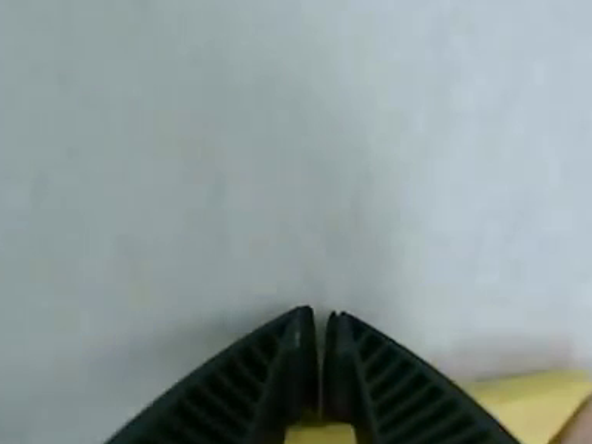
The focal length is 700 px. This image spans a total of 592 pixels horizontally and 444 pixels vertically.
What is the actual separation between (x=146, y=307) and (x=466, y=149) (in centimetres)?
6.7

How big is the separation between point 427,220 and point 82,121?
66mm

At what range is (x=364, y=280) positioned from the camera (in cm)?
12.9

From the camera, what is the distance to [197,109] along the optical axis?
5.16 inches

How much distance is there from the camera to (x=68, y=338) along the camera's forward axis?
0.137 m

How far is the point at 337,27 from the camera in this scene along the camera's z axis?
0.415ft

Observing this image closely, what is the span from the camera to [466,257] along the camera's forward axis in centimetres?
12.6

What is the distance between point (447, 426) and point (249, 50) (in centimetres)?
7.4

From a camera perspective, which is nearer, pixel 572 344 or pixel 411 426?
pixel 411 426

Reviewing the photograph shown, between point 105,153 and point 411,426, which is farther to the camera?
point 105,153

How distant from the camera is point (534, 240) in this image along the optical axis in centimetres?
12.5

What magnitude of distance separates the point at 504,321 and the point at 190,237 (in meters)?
0.061

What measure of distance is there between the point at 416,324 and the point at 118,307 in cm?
5.7

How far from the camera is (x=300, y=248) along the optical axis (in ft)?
0.427

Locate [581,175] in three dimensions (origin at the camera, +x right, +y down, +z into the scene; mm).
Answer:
(52, -9, 123)

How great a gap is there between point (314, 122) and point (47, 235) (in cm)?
5.4

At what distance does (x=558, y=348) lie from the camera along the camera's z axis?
12.5 centimetres

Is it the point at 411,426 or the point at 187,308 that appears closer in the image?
the point at 411,426

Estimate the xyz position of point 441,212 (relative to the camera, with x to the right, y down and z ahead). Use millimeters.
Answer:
(27, -2, 127)

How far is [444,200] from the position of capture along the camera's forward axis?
12.6cm

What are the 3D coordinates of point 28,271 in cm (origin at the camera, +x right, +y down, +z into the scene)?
(-5.0, 0.9, 13.6)
